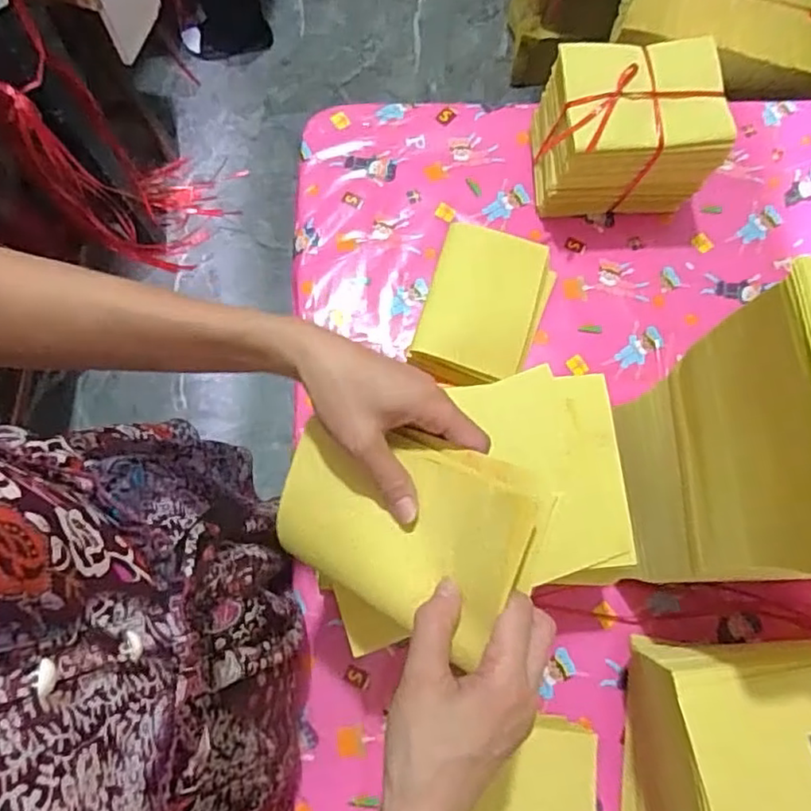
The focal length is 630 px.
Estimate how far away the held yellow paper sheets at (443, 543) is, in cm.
38.9
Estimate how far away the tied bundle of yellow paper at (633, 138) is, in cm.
67.2
